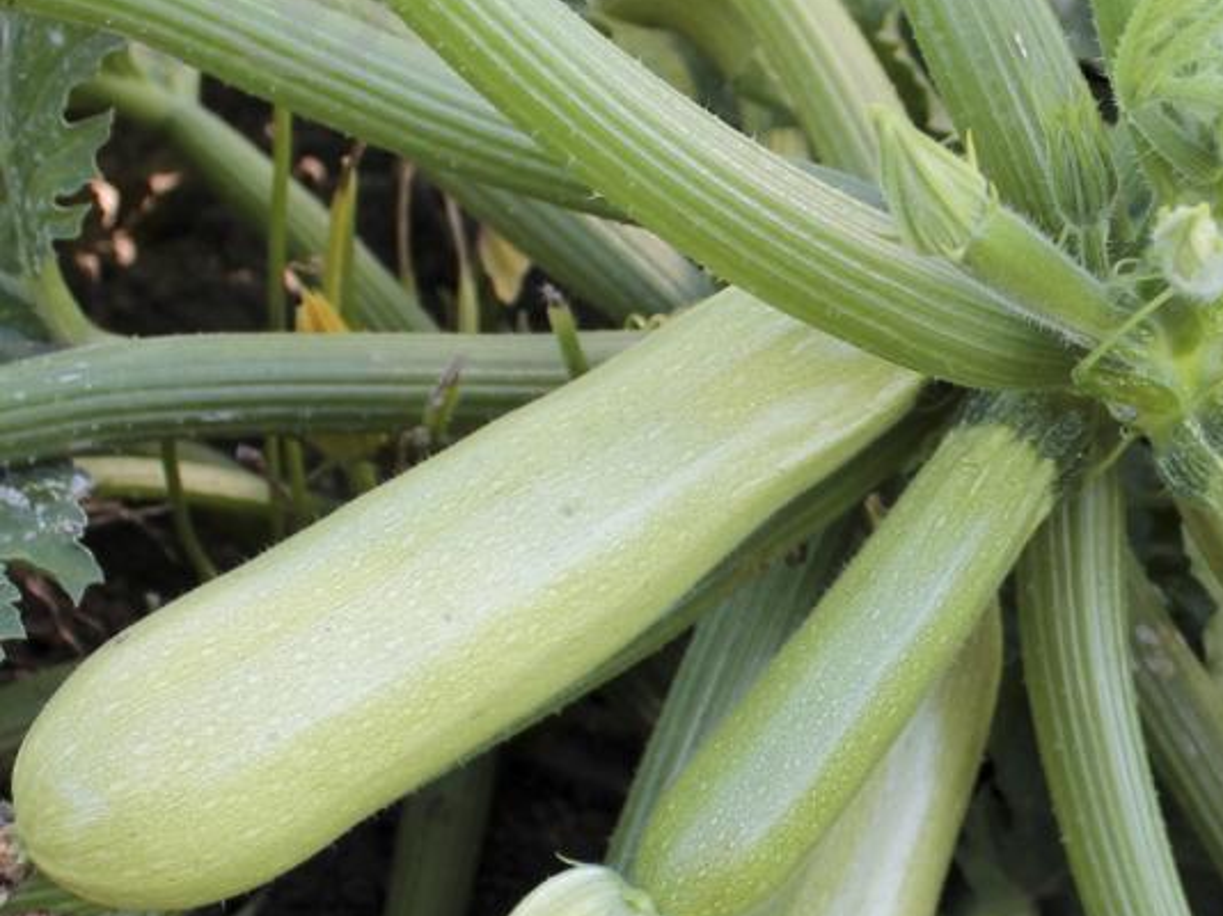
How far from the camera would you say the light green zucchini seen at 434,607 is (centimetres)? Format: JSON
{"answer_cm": 67.3}
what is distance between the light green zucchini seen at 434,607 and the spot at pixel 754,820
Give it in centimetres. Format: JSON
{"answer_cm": 6.9}
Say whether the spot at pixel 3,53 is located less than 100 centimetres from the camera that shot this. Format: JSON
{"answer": true}
